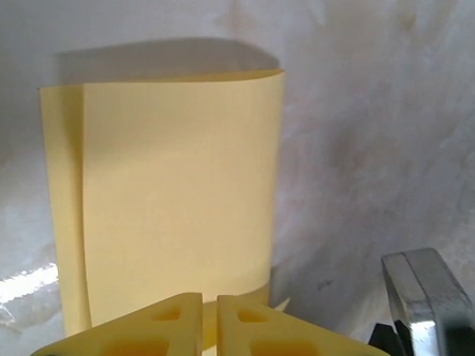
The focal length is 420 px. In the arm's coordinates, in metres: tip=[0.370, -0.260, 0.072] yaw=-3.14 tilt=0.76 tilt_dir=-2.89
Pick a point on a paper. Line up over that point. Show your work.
Paper: at (177, 178)
Spot straight below the gripper: (97, 235)
Error right in the image ≈ 0.028 m
Error up in the image ≈ 0.014 m
Image right, in the arm's axes = (cos(yaw), sin(yaw)) = (cos(-3.14), sin(-3.14)) = (-1.000, -0.002)
Image up, in the arm's axes = (-sin(yaw), cos(yaw)) = (0.002, -1.000)
Move = error right × image right + error up × image up = 0.028 × (-1.000, -0.002) + 0.014 × (0.002, -1.000) = (-0.028, -0.014) m
New position = tip + move = (0.370, -0.260) + (-0.028, -0.014) = (0.342, -0.274) m
Distance to move = √((-0.028)² + (-0.014)²) = 0.031 m
Lined up before the move (within 0.02 m)? 0.031 ≥ 0.02, so no
